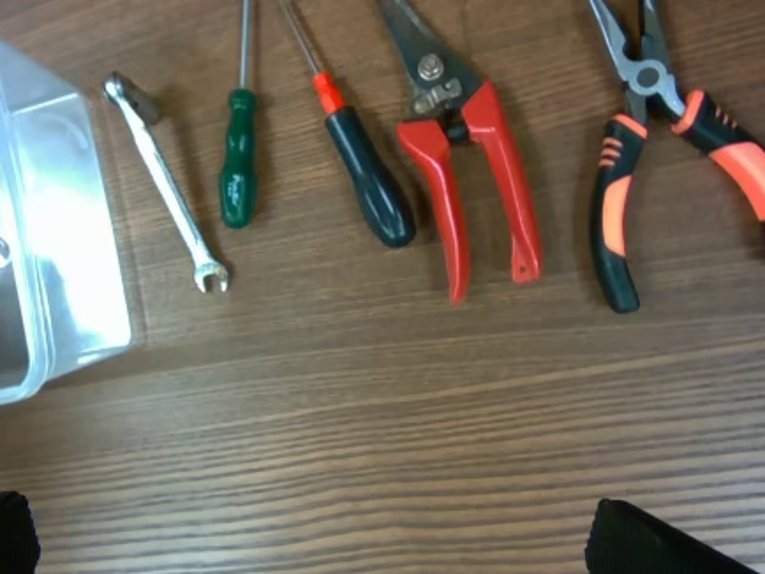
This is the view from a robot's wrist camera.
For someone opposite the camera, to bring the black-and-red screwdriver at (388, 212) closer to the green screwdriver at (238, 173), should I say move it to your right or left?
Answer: right
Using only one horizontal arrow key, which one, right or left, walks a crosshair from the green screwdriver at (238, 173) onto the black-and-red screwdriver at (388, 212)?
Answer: right
